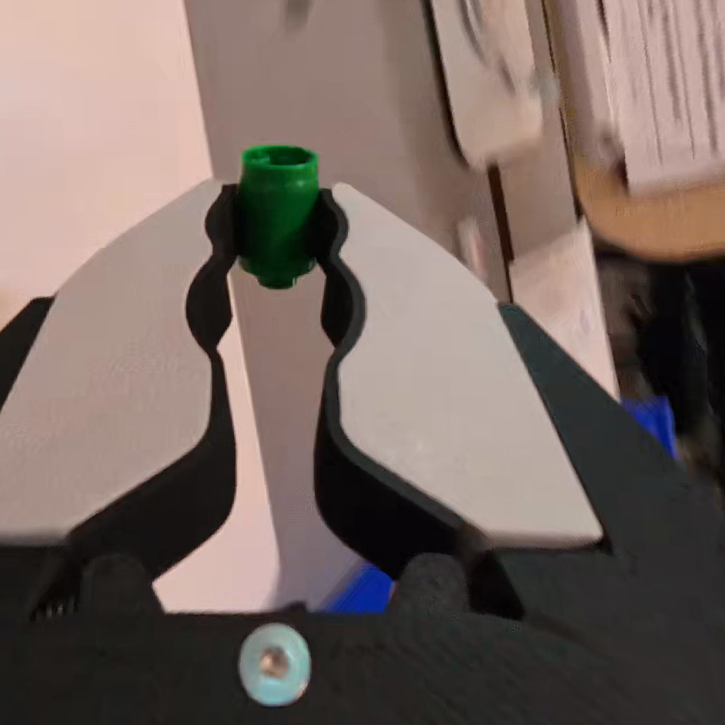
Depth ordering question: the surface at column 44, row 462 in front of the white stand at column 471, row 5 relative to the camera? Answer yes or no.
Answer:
Yes.
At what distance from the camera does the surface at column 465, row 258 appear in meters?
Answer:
0.428
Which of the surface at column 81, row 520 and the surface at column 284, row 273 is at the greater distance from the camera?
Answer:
surface at column 284, row 273
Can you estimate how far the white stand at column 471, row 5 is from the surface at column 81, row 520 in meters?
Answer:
0.446
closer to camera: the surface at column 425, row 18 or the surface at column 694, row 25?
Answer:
surface at column 694, row 25
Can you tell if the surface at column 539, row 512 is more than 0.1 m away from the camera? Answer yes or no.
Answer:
No.
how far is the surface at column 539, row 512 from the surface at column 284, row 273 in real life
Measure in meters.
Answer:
0.067
